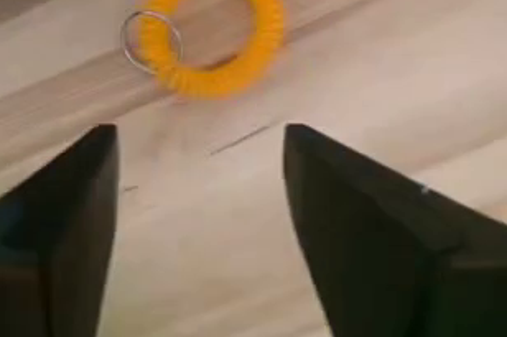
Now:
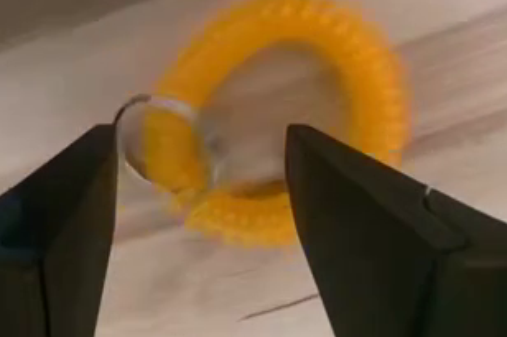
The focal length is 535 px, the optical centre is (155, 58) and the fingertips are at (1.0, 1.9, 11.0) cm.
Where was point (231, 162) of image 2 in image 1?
[193, 51]
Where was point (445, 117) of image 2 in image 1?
[309, 15]
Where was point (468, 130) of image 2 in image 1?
[324, 21]
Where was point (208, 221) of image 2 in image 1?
[181, 88]
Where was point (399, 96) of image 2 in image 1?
[279, 7]
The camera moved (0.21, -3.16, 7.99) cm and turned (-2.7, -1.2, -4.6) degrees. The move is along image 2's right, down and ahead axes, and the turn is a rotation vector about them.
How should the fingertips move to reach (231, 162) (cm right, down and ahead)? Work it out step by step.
In image 1: (193, 51)
Lens distortion: small
Corrected for the turn = (193, 51) rotated by (2.7, 1.2, 4.6) degrees = (206, 29)
Parallax in y = 29 - 162 = -133 px
Pixels from centre = 29 - 58 = -29 px
Depth = (focal length * move down - pixels from centre * move ahead) / parallax = (535 * (-3.16) - (-29) * 7.99) / (-133) = (-1690.6 - (-231.71)) / (-133) = -1458.89 / (-133) = 11.0 cm
Right of the camera = (x - centre x) * depth / focal length = (231 - 155) * 11.0 / 535 = 1.6 cm
Down from the camera = (y - centre y) * depth / focal length = (162 - 58) * 11.0 / 535 = 2.1 cm
Offset = (right, down, depth) - fingertips = (1.6, 2.1, 11.0) - (1.0, 1.9, 11.0) = (0.6, 0.2, 0.0) cm
If I closed now, would that point be between the fingertips? yes
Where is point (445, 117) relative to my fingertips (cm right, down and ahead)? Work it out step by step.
In image 1: (309, 15)
Lens distortion: small
Corrected for the turn = (309, 15) rotated by (2.7, 1.2, 4.6) degrees = (326, 2)
Parallax in x = 326 - 445 = -119 px
Pixels from centre = 326 - 155 = 171 px
Depth = (focal length * move right - pixels from centre * move ahead) / parallax = (535 * 0.21 - 171 * 7.99) / (-119) = (112.35 - 1366.29) / (-119) = -1253.94 / (-119) = 10.5 cm
Right of the camera = (x - centre x) * depth / focal length = (445 - 155) * 10.5 / 535 = 5.7 cm
Down from the camera = (y - centre y) * depth / focal length = (117 - 58) * 10.5 / 535 = 1.2 cm
Offset = (right, down, depth) - fingertips = (5.7, 1.2, 10.5) - (1.0, 1.9, 11.0) = (4.7, -0.7, -0.5) cm
If I closed now, would that point be between the fingertips? maybe
